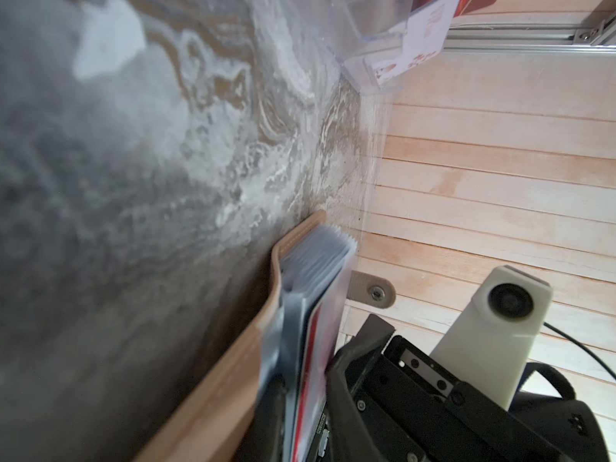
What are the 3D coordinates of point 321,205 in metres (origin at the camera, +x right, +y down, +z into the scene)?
(0.008, -0.015, 0.162)

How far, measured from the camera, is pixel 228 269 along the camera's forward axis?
75mm

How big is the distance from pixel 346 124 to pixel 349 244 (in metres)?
0.093

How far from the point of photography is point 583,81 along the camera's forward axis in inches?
22.43

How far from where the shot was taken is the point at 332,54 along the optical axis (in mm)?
123

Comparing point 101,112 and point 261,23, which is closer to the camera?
point 101,112

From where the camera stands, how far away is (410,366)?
0.190 m

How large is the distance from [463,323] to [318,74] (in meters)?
0.175

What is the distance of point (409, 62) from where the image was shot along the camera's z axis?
178mm

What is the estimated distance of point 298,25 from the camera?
8.7cm

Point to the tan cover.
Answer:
(223, 380)

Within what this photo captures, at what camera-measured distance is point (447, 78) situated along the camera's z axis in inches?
25.21

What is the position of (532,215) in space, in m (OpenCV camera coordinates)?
(0.521, -0.032, 0.610)

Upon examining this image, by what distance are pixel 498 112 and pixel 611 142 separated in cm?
22.3

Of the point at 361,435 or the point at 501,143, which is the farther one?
the point at 501,143

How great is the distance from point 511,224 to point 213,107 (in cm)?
75.8

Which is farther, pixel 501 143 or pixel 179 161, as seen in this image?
pixel 501 143

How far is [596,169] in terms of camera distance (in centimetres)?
57.4
